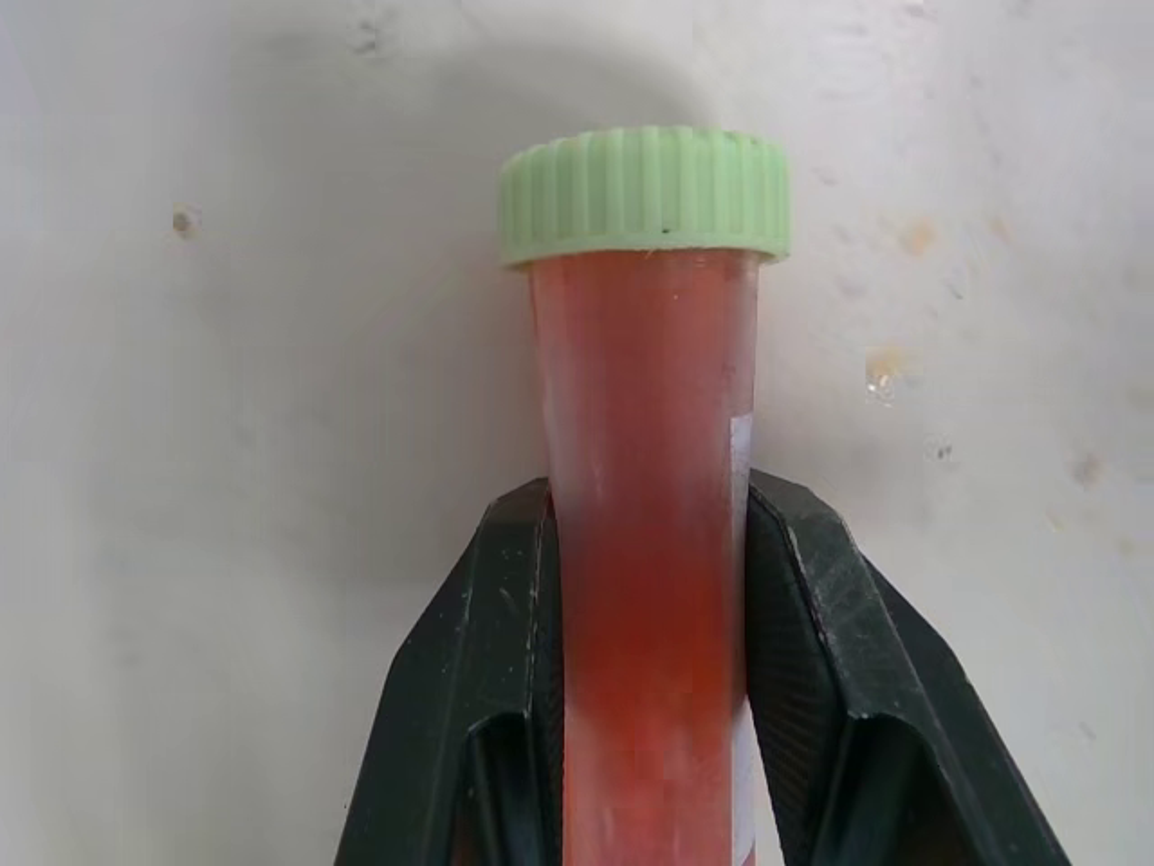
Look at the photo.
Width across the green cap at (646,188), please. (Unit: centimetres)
1.1 centimeters
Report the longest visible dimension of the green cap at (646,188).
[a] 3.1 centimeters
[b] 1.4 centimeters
[a] 3.1 centimeters
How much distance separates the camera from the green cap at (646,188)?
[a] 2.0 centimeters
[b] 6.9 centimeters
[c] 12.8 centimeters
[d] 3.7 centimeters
[b] 6.9 centimeters
